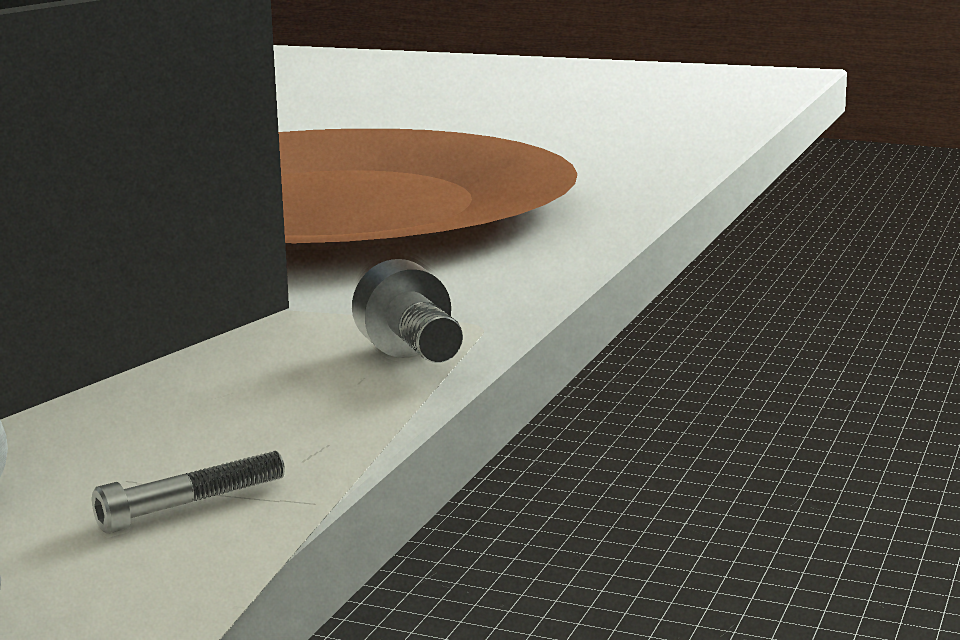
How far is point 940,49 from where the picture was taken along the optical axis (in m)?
3.655

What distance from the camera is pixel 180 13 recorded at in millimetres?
521

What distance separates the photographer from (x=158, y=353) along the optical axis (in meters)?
0.538

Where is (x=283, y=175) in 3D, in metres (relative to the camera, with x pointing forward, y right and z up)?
(0.780, -0.096, 0.070)

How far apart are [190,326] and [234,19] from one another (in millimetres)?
105

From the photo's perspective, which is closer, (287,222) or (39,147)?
(39,147)

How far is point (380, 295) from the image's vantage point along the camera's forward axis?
1.719ft

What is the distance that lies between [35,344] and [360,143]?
1.114 ft

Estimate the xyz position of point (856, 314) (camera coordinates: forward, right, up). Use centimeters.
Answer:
(255.1, 59.8, 0.9)

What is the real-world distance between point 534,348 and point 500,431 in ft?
0.122

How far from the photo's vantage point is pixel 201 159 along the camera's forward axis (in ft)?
1.771

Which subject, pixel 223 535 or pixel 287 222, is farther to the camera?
pixel 287 222

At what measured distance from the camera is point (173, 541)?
405 mm

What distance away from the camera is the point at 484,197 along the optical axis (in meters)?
0.720

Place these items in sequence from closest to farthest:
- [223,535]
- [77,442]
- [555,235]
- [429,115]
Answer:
[223,535] → [77,442] → [555,235] → [429,115]

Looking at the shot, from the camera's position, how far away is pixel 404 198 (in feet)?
2.397

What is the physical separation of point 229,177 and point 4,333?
0.104 metres

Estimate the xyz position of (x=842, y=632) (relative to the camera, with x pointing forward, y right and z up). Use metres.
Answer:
(1.592, 0.359, -0.310)

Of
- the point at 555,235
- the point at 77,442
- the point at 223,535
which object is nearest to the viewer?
the point at 223,535

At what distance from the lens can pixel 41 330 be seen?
49.5 centimetres

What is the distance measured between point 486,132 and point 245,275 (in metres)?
0.346

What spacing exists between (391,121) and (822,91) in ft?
0.900
